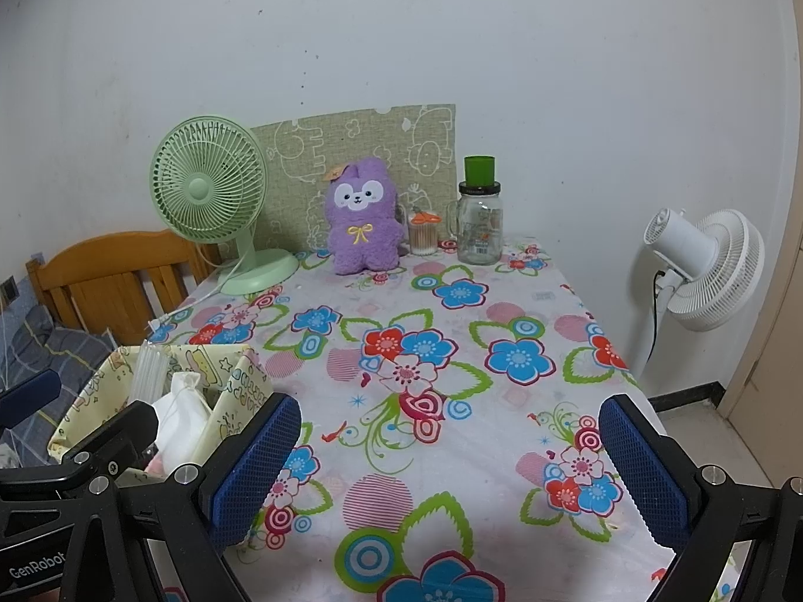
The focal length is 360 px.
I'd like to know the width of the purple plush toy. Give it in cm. About 12.6 cm, judging by the image.
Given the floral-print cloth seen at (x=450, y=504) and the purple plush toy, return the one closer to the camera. Going with the floral-print cloth.
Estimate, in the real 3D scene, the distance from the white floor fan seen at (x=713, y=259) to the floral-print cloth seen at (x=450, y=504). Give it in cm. Around 70.3 cm.
